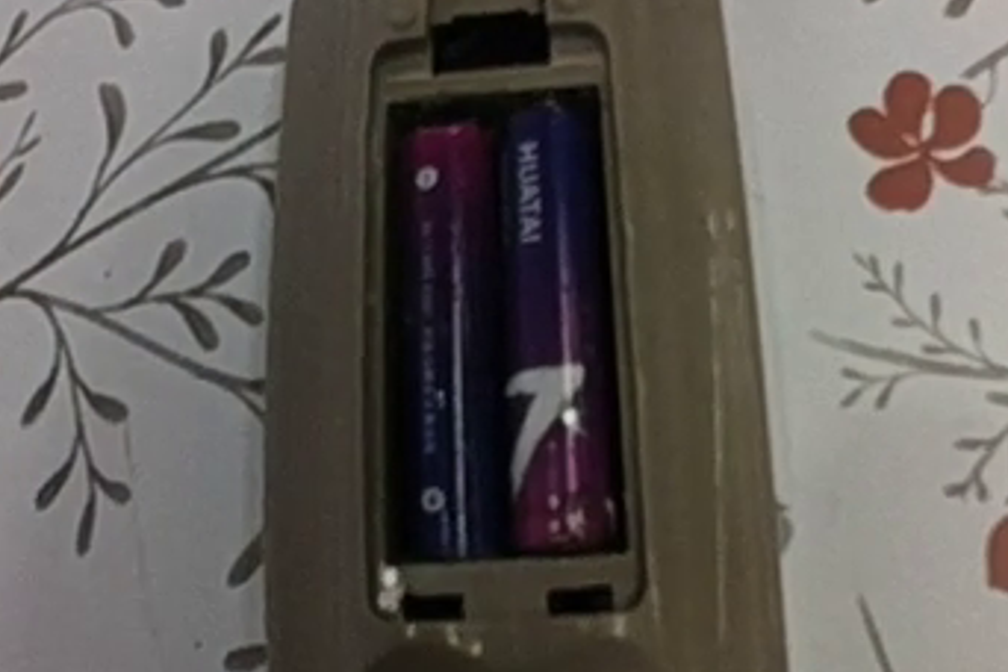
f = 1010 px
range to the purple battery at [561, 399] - 9 cm
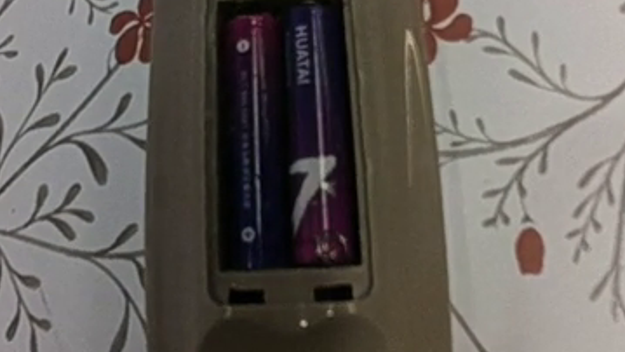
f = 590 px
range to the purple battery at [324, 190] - 9 cm
